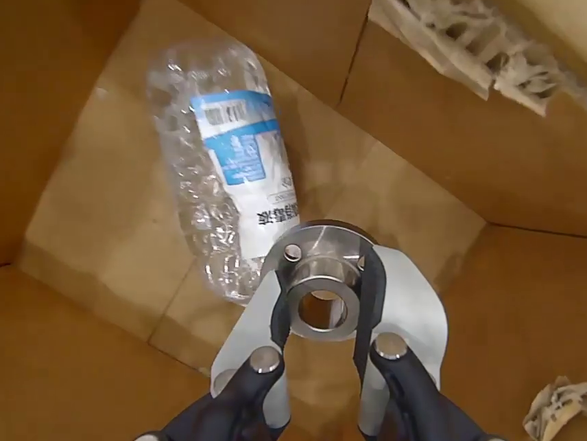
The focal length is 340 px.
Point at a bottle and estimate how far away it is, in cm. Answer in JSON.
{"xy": [209, 97], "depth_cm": 17.4}
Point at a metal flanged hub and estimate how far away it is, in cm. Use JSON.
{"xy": [315, 261], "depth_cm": 12.3}
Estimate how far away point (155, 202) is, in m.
0.239
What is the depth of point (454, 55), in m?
0.095
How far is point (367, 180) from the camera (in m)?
0.245
